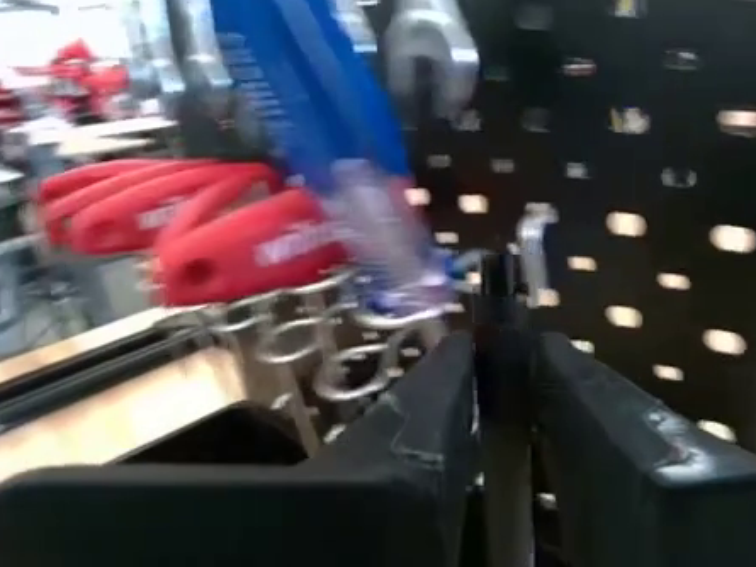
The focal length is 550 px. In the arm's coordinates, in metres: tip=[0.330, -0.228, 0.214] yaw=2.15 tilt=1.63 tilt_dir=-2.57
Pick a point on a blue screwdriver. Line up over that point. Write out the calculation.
Blue screwdriver: at (310, 73)
Going straight down, the gripper lands at: (506, 358)
Gap right in the image ≈ -0.035 m
Gap up in the image ≈ 0.025 m
Image right, in the arm's axes = (cos(yaw), sin(yaw)) = (cos(2.15), sin(2.15)) = (-0.547, 0.837)
Image up, in the arm's axes = (-sin(yaw), cos(yaw)) = (-0.837, -0.547)
Move = gap right · image right + gap up · image up = -0.035 · (-0.547, 0.837) + 0.025 · (-0.837, -0.547) = (-0.002, -0.043) m
Goal = tip + move = (0.330, -0.228) + (-0.002, -0.043) = (0.328, -0.271) m
Distance to move = √((-0.002)² + (-0.043)²) = 0.043 m
Lined up before moving (within 0.02 m)? 0.043 ≥ 0.02, so no
